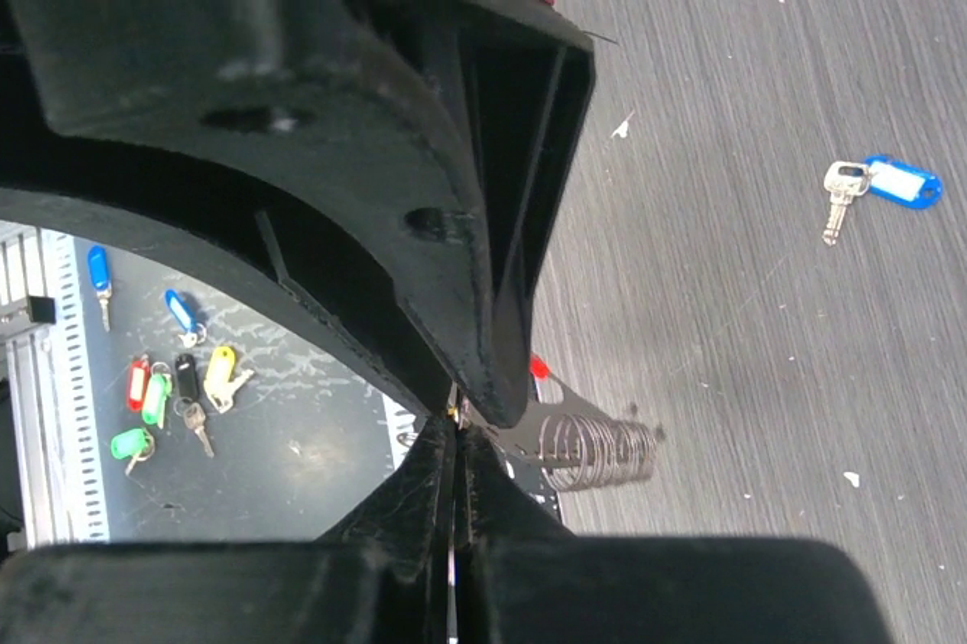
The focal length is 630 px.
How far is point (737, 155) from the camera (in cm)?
42.0
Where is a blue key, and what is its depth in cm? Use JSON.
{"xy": [902, 184], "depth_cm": 38.0}
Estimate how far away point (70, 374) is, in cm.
65.3
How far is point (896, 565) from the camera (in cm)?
38.1
